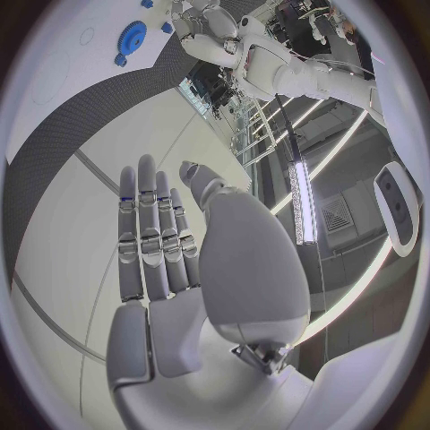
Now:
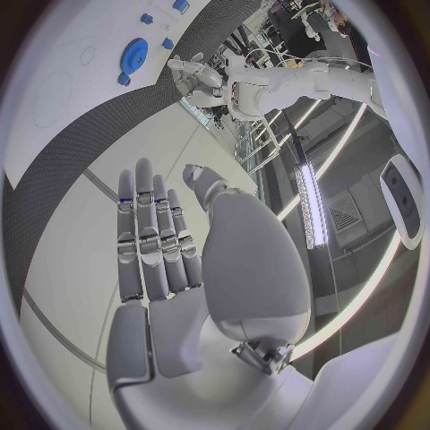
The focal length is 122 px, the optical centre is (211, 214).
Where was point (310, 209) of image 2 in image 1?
[301, 206]
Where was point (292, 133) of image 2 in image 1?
[289, 130]
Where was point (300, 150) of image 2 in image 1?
[295, 148]
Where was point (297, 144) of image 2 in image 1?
[293, 141]
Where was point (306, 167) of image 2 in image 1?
[300, 165]
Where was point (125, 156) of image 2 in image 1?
[120, 139]
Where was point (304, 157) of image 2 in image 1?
[299, 154]
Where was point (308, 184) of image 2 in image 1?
[301, 182]
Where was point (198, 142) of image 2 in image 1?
[194, 131]
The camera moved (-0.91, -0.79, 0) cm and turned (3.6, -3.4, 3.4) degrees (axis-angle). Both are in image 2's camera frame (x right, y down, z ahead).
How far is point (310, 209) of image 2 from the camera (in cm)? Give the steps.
Same point in image 1: (301, 206)
Lens distortion: too large to triangulate
Depth ≈ 49.9 cm
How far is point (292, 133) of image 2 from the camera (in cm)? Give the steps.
Same point in image 1: (289, 130)
Lens distortion: too large to triangulate
Depth ≈ 58.0 cm
